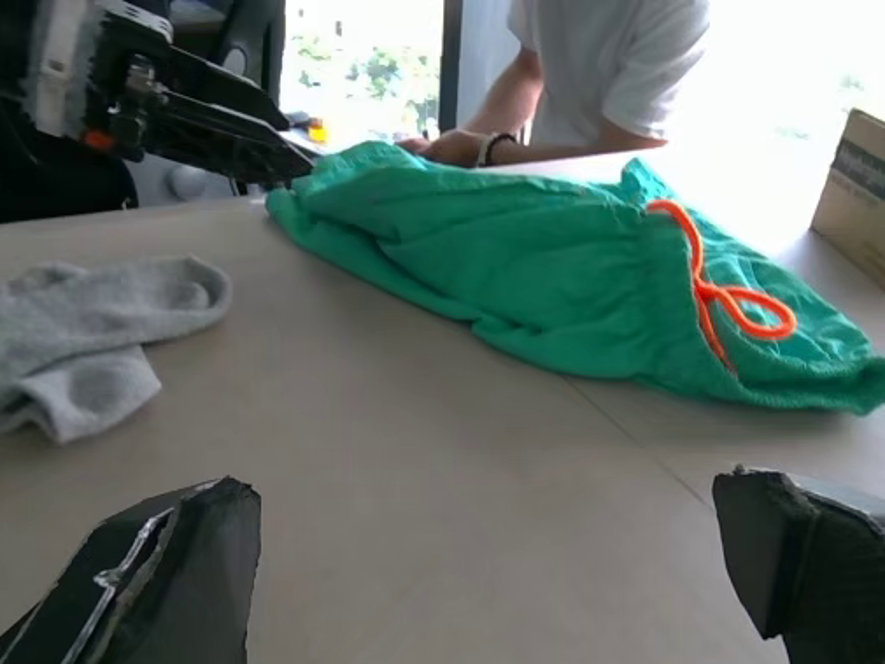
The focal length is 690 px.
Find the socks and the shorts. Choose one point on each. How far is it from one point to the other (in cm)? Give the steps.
Socks: at (51, 342), depth ≈ 34.5 cm
Shorts: at (570, 281), depth ≈ 37.3 cm
Difference across the image ≈ 27.2 cm
Depth difference = 37.3 - 34.5 = 2.8 cm
Straight-line distance = √(difference across the image² + depth difference²) = √(27.2² + 2.8²) = 27.3 cm
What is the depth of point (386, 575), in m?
0.236
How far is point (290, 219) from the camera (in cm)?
48.8
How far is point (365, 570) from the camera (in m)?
0.238
